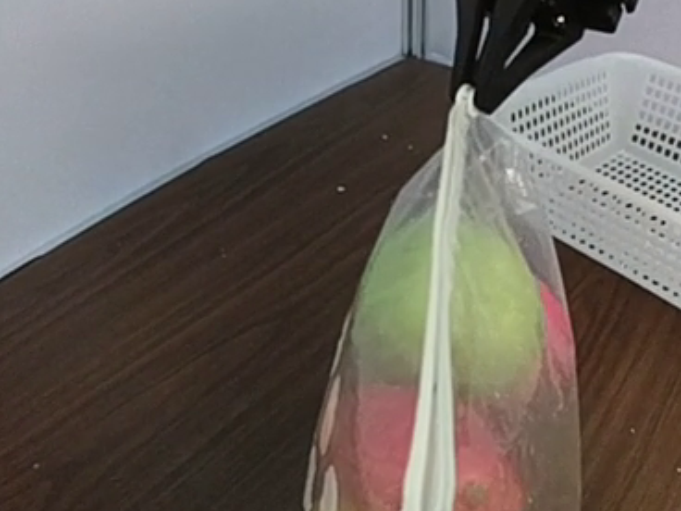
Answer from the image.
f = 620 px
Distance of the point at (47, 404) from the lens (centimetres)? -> 42.1 centimetres
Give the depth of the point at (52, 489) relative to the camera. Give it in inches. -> 14.3 inches
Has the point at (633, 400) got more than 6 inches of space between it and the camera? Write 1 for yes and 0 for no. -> 1
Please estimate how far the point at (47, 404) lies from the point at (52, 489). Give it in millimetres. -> 76 millimetres
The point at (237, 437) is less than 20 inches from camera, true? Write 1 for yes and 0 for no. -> 1
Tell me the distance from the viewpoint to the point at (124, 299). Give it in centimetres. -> 50.5 centimetres
